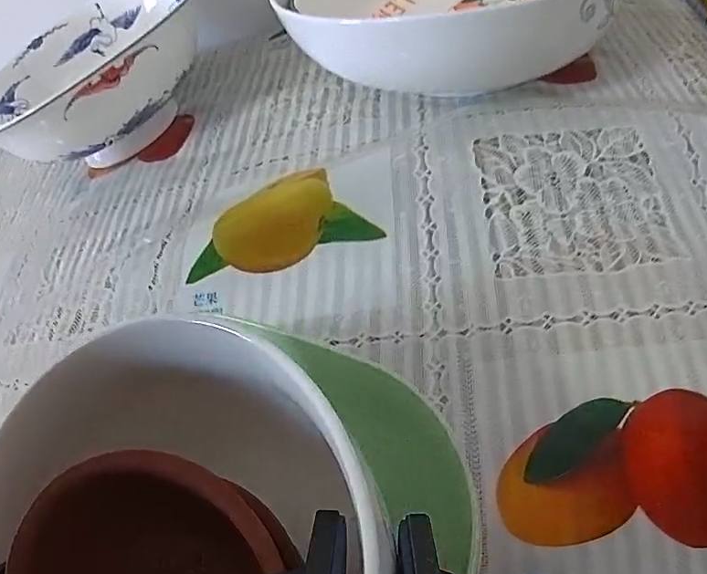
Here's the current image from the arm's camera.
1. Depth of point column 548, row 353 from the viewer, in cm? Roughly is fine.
about 18 cm
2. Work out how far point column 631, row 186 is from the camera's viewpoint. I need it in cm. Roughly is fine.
about 22 cm
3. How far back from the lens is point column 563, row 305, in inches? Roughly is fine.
about 8 in
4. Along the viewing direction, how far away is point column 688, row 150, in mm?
about 222 mm
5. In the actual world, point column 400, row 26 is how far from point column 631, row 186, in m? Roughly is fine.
about 0.12 m
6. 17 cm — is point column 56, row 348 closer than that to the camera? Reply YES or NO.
NO
